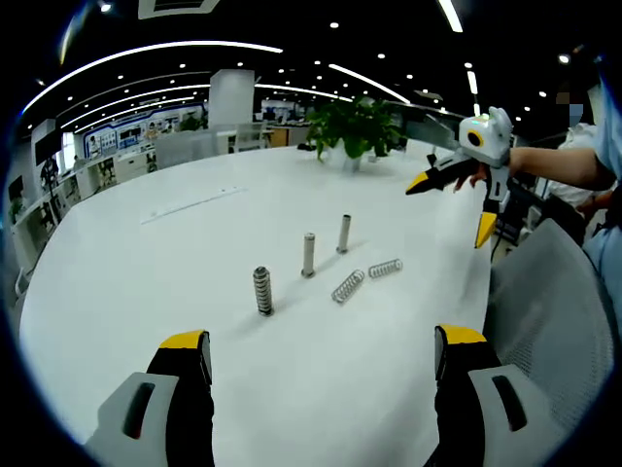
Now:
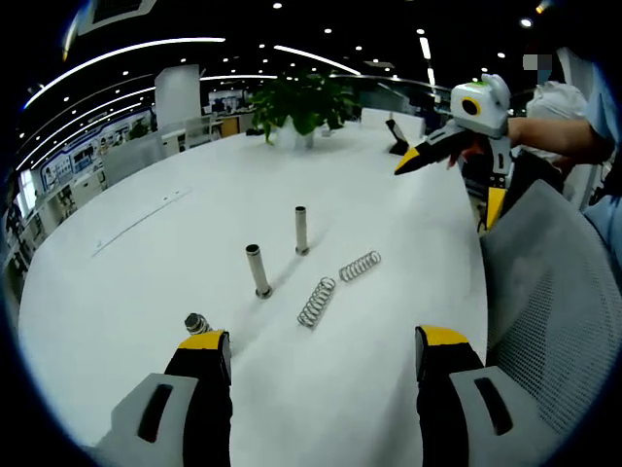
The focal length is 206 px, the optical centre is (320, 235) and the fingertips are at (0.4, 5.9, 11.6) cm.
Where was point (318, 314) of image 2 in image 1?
[347, 295]
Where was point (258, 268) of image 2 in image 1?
[310, 252]
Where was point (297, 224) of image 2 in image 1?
[342, 228]
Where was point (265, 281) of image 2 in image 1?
[312, 265]
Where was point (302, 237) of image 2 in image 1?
[344, 240]
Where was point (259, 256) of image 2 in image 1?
[313, 243]
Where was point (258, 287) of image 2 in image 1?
[304, 268]
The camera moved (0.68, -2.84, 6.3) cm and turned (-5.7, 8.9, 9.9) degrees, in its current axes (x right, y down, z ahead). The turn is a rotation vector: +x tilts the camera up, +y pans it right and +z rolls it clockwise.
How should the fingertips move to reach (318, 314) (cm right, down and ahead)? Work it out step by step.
In image 1: (347, 295)
Lens distortion: small
Corrected for the turn = (347, 295) rotated by (5.7, -8.9, -9.9) degrees = (323, 270)
Disparity in y = 270 − 314 = -44 px
Pixels from centre = 270 − 235 = 35 px
Depth = (focal length × move down − pixels from centre × move ahead) ÷ disparity = (206 × (-2.84) − 35 × 6.3) ÷ (-44) = (-585.04 − 220.5) ÷ (-44) = -805.54 ÷ (-44) = 18.3 cm
Right of the camera ≈ -0.1 cm
Down from the camera ≈ 7.3 cm
Offset = (right, down, depth) − fingertips = (-0.1, 7.3, 18.3) − (0.4, 5.9, 11.6) = (-0.5, 1.4, 6.7) cm
Would closing now pinch that exact spot? no
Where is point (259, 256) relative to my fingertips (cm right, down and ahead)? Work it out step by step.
In image 1: (313, 243)
Lens distortion: small
Corrected for the turn = (313, 243) rotated by (5.7, -8.9, -9.9) degrees = (280, 226)
Disparity in y = 226 − 256 = -30 px
Pixels from centre = 226 − 235 = -9 px
Depth = (focal length × move down − pixels from centre × move ahead) ÷ disparity = (206 × (-2.84) − (-9) × 6.3) ÷ (-30) = (-585.04 − (-56.7)) ÷ (-30) = -528.34 ÷ (-30) = 17.6 cm
Right of the camera = (x − centre x) × depth ÷ focal length = (259 − 320) × 17.6 ÷ 206 = -5.2 cm
Down from the camera = (y − centre y) × depth ÷ focal length = (256 − 235) × 17.6 ÷ 206 = 1.8 cm
Offset = (right, down, depth) − fingertips = (-5.2, 1.8, 17.6) − (0.4, 5.9, 11.6) = (-5.6, -4.1, 6.0) cm
Would closing now pinch that exact spot? no
